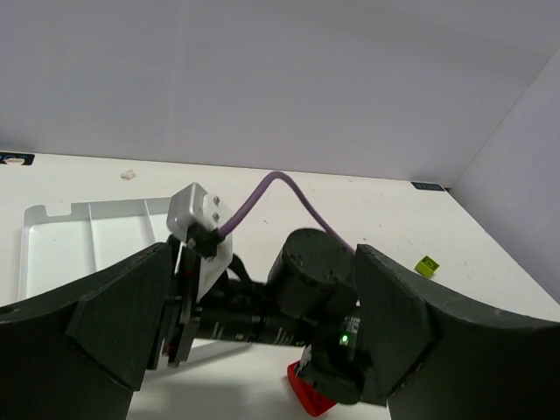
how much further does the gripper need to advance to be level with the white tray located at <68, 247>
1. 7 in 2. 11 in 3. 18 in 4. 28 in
1
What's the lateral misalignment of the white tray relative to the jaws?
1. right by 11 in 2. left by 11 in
2
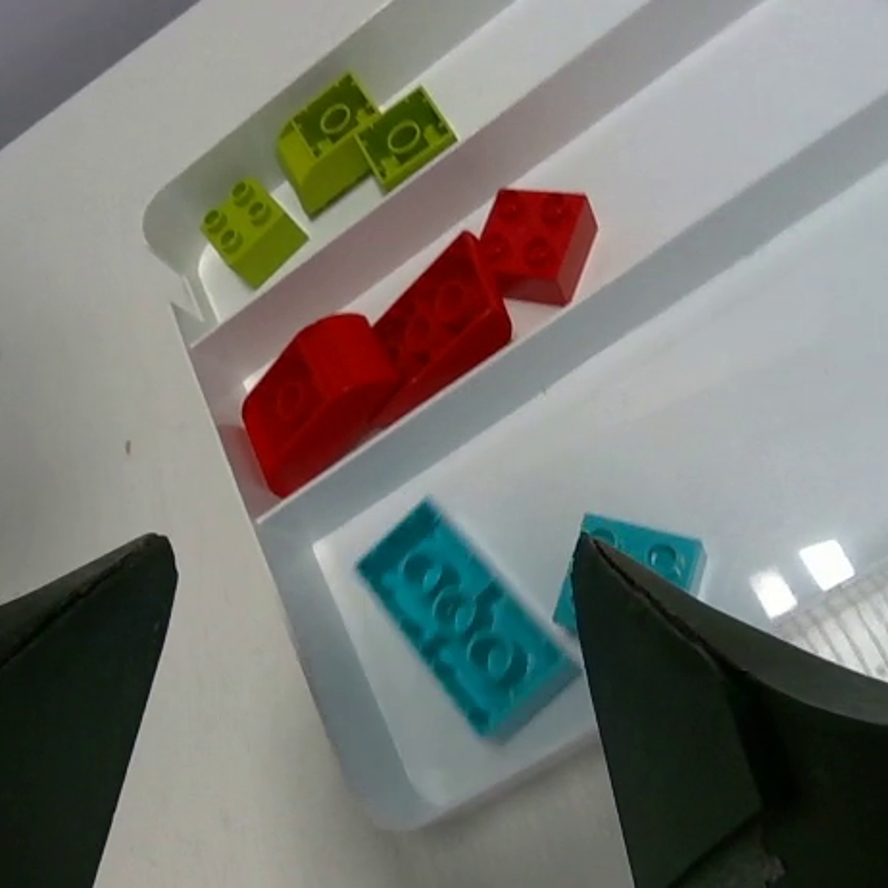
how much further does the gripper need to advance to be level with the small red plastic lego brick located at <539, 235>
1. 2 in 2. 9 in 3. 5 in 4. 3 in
3
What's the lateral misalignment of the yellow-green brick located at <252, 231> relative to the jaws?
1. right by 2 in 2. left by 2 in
2
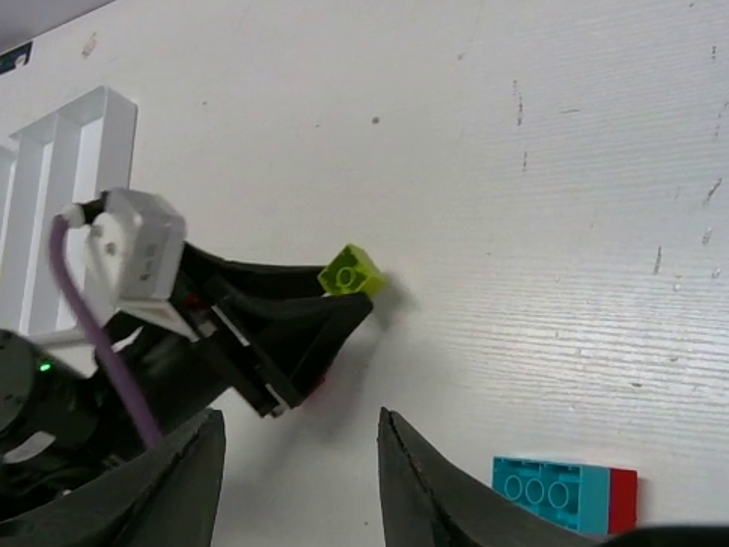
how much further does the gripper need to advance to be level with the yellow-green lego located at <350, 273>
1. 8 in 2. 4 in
1
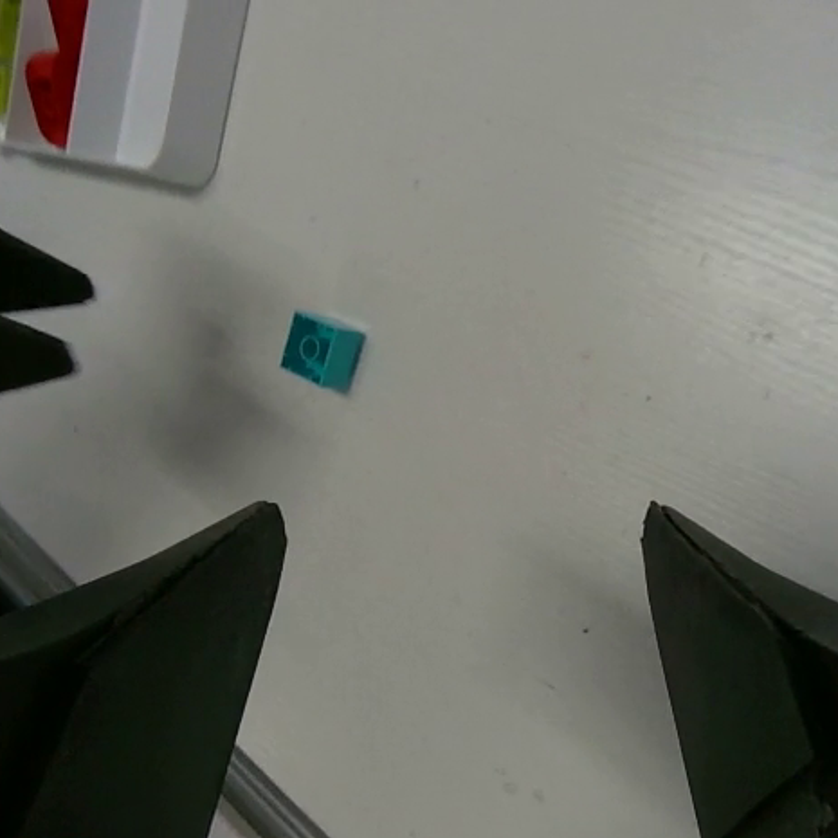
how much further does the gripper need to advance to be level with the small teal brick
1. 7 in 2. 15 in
1
